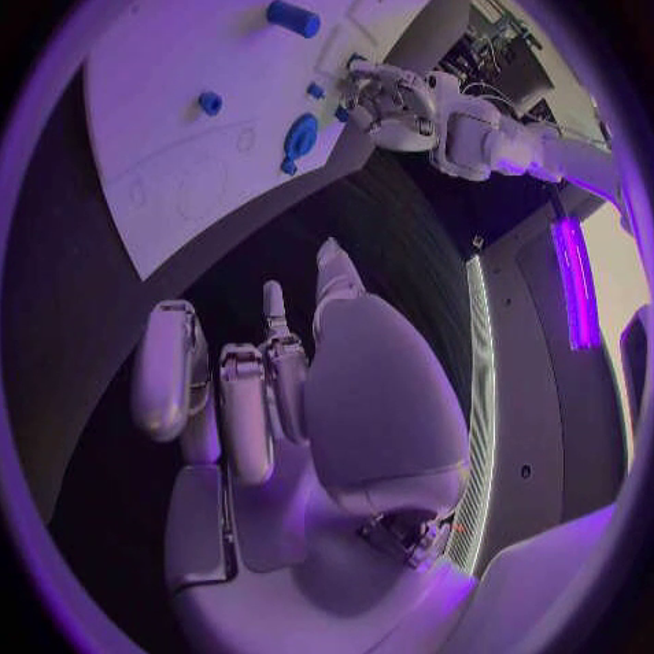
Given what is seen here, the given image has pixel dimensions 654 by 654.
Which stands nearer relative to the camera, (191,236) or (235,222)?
(191,236)

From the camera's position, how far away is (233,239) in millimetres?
290

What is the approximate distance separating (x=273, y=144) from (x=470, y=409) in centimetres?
179.3

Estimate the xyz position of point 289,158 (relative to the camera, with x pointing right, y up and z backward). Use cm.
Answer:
(-5.3, 19.7, -22.5)

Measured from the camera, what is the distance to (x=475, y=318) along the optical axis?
1.75 meters

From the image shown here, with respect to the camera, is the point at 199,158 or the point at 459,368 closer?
the point at 199,158

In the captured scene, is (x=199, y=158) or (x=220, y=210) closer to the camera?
(x=199, y=158)

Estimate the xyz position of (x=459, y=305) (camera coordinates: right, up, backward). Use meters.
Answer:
(1.406, 0.184, -1.668)

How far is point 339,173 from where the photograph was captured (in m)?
0.51

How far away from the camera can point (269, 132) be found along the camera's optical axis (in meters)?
0.17

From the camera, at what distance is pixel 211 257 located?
0.26 meters

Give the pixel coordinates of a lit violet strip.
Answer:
(573, 265)

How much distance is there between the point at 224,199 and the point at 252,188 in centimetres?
5.4

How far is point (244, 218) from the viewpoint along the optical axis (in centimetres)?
27.4

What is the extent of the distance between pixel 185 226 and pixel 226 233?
11.0 cm

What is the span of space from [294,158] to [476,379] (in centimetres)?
190.5

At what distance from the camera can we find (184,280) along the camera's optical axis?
23.3 centimetres

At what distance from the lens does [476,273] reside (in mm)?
2166
